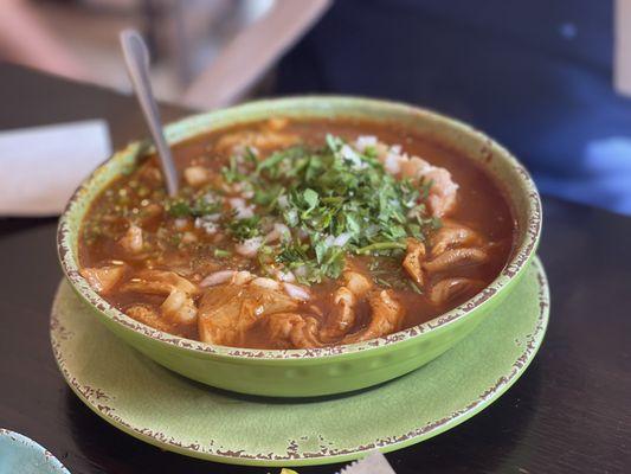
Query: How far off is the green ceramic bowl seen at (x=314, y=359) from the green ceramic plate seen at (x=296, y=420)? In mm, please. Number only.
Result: 46
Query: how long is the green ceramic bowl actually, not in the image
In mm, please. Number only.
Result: 196
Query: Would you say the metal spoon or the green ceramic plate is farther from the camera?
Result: metal spoon
